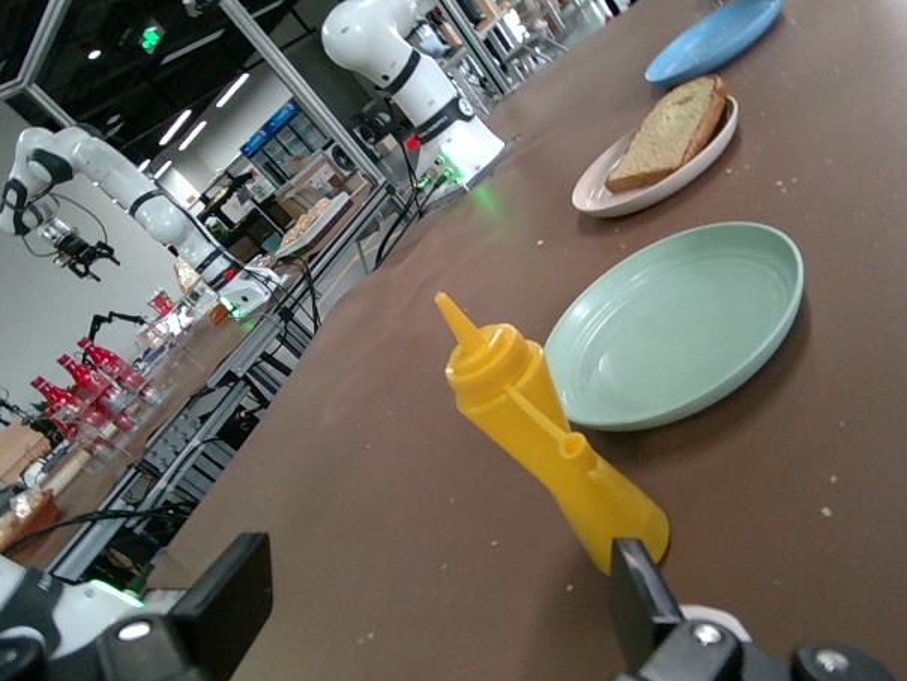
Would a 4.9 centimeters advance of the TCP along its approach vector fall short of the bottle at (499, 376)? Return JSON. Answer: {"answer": true}
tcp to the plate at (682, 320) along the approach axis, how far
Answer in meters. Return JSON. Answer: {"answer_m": 0.265}
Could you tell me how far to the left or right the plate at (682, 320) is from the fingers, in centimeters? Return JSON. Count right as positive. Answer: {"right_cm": 15.8}
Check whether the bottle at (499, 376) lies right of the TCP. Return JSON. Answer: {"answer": true}
